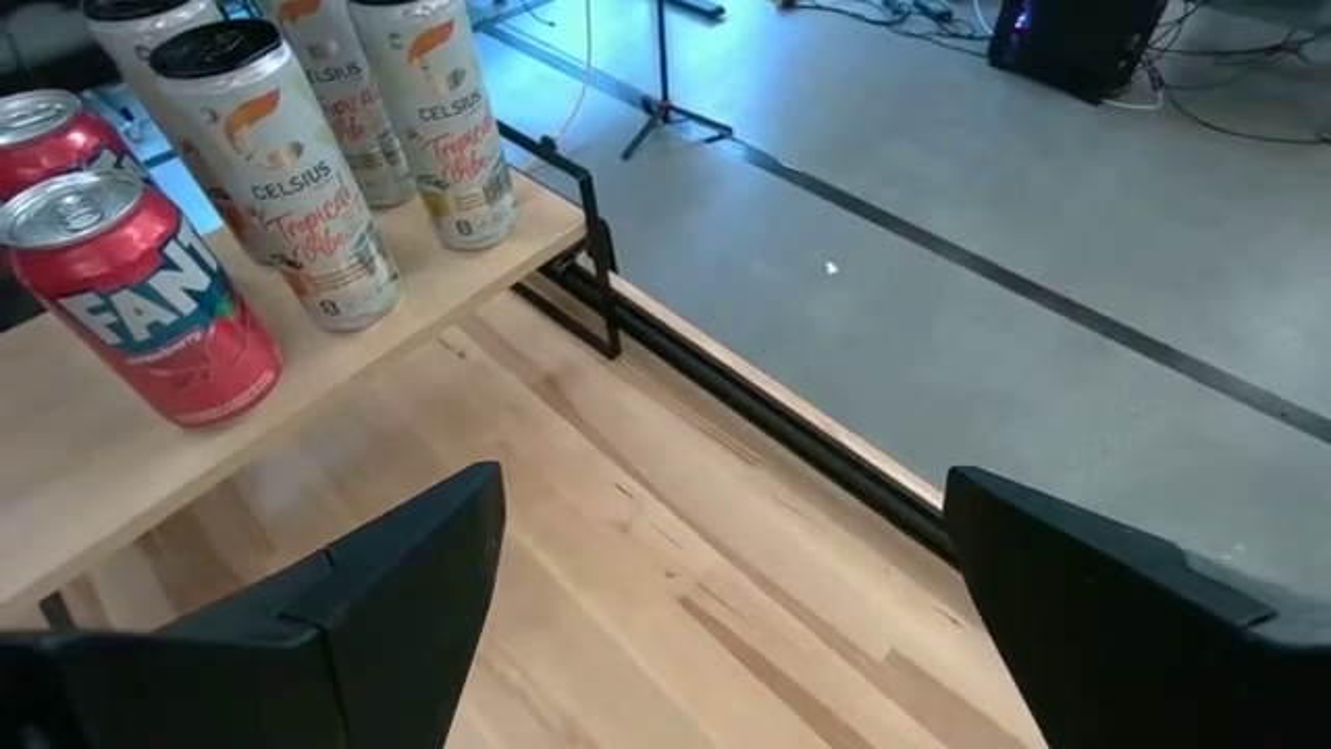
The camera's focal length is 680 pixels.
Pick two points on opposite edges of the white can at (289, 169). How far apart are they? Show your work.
Physical size: about 5.5 cm
Edges: (238, 202), (336, 140)
Size in the image = sqrt((336 - 238)^2 + (202 - 140)^2) = 116 px
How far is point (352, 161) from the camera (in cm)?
44.6
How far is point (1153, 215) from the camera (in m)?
2.00
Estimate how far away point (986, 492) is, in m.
0.10
